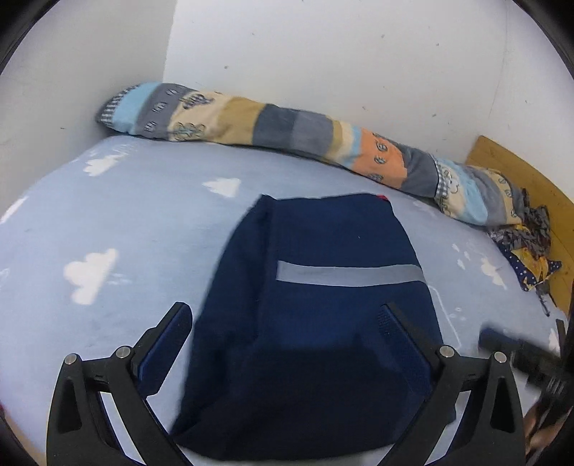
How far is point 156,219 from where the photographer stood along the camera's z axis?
12.39 inches

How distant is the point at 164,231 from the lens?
299 mm

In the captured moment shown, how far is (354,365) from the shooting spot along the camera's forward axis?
6.67 inches

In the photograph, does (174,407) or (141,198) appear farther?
(141,198)

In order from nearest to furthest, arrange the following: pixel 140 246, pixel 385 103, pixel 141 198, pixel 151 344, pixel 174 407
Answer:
pixel 151 344 < pixel 174 407 < pixel 140 246 < pixel 141 198 < pixel 385 103

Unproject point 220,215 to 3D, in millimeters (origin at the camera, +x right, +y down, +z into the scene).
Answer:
(-107, -42, 355)

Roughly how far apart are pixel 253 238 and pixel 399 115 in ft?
3.94

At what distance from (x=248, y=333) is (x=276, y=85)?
1.14 meters

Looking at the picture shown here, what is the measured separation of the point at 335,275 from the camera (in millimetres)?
236

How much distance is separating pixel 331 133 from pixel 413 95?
79.3cm

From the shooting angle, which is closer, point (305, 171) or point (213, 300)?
point (213, 300)

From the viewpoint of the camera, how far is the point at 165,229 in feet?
0.99

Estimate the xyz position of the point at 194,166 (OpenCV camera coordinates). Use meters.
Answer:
(-0.219, -0.180, 0.482)

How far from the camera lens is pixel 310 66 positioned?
0.84 metres

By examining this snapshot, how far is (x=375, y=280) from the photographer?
235mm

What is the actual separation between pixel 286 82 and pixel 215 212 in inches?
36.83

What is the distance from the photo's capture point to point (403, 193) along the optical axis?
2.169 feet
